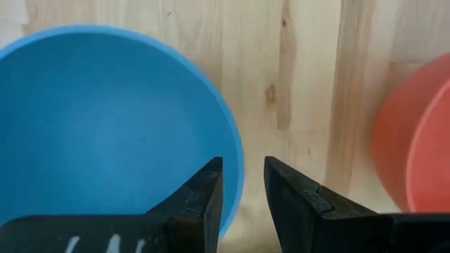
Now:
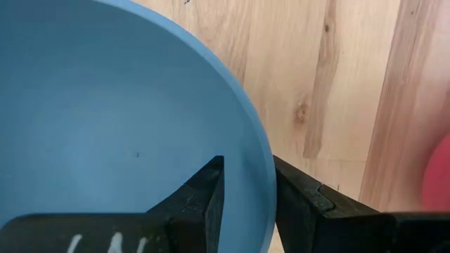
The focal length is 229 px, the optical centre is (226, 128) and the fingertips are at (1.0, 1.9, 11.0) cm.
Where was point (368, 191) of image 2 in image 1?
[334, 153]
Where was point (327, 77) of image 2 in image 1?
[289, 63]
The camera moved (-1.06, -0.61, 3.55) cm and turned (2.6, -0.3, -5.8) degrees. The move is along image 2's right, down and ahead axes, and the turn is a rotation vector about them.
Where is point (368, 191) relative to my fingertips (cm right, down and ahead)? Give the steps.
Same point in image 1: (334, 153)
Lens distortion: small
With the camera's turn undone = (334, 153) rotated by (-2.6, 0.3, 5.8) degrees = (333, 175)
Shift in x = 333 - 368 = -35 px
Pixels from centre = 333 - 226 = 107 px
Depth = (focal length × move right - pixels from centre × move ahead) / shift = (229 × (-1.06) - 107 × 3.55) / (-35) = (-242.74 - 379.85) / (-35) = -622.59 / (-35) = 17.8 cm
Right of the camera = (x - centre x) × depth / focal length = (368 - 226) × 17.8 / 229 = 11.0 cm
Down from the camera = (y - centre y) × depth / focal length = (191 - 128) × 17.8 / 229 = 4.9 cm
Offset = (right, down, depth) - fingertips = (11.0, 4.9, 17.8) - (1.0, 1.9, 11.0) = (10.0, 3.0, 6.8) cm
Between the fingers? no
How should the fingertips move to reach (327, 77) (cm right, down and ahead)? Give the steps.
Same point in image 1: (289, 63)
Lens distortion: small
With the camera's turn undone = (289, 63) rotated by (-2.6, 0.3, 5.8) degrees = (295, 81)
Shift in x = 295 - 327 = -32 px
Pixels from centre = 295 - 226 = 69 px
Depth = (focal length × move right - pixels from centre × move ahead) / shift = (229 × (-1.06) - 69 × 3.55) / (-32) = (-242.74 - 244.95) / (-32) = -487.69 / (-32) = 15.2 cm
Right of the camera = (x - centre x) × depth / focal length = (327 - 226) × 15.2 / 229 = 6.7 cm
Down from the camera = (y - centre y) × depth / focal length = (77 - 128) × 15.2 / 229 = -3.4 cm
Offset = (right, down, depth) - fingertips = (6.7, -3.4, 15.2) - (1.0, 1.9, 11.0) = (5.7, -5.3, 4.2) cm
Between the fingers? no
